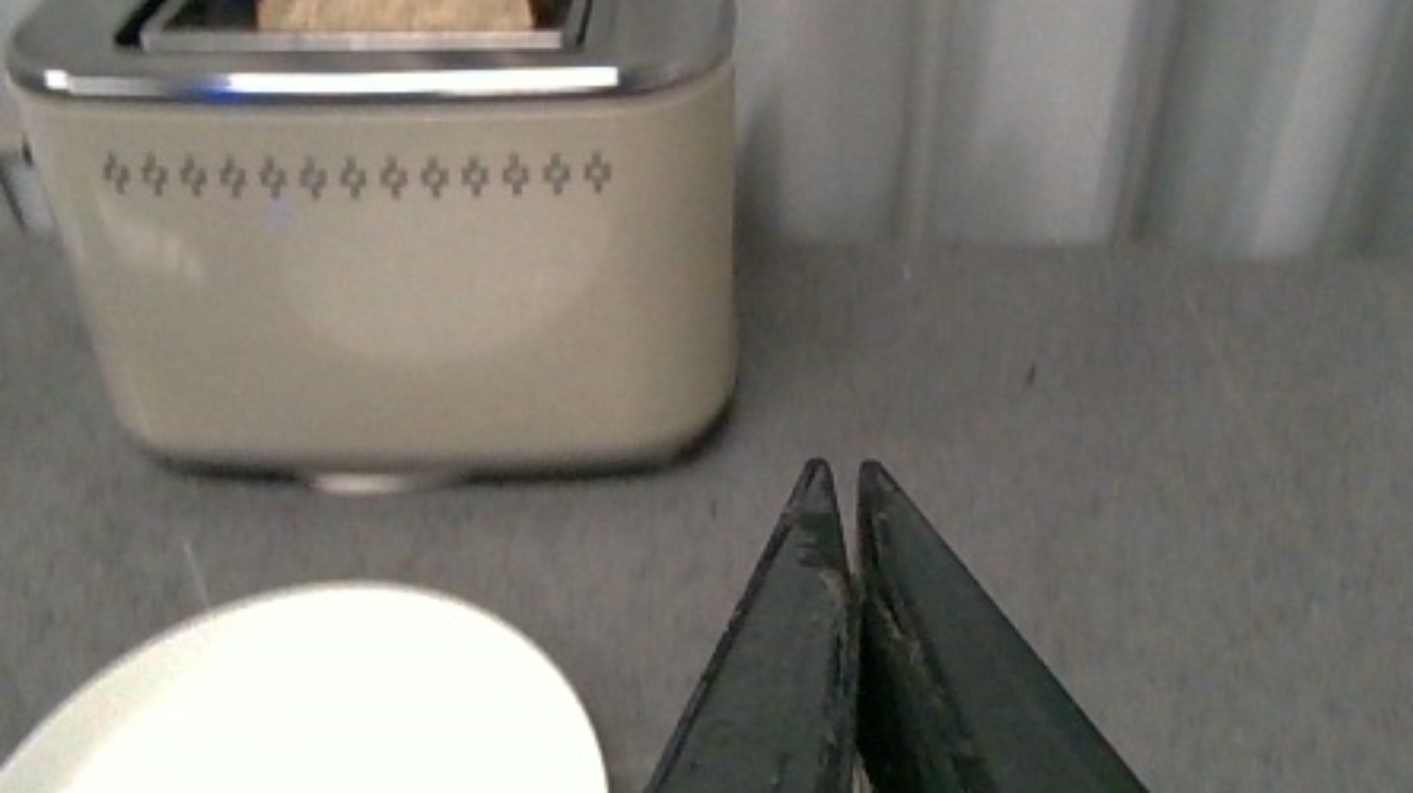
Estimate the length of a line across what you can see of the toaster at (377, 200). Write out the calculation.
True size ≈ 23.5 cm
Edge pixels: (49, 200), (733, 200)
Size in pixels = 733 - 49 = 684 px
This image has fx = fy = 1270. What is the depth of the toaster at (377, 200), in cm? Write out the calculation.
Depth = focal length × true size / size in pixels = 1270 × 23.5 / 684 = 43.6 cm
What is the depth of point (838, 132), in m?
0.65
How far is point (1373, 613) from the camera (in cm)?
44.0
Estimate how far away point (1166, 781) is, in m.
0.39
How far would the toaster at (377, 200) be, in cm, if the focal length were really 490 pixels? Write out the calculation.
Depth = focal length × true size / size in pixels = 490 × 23.5 / 684 = 16.8 cm
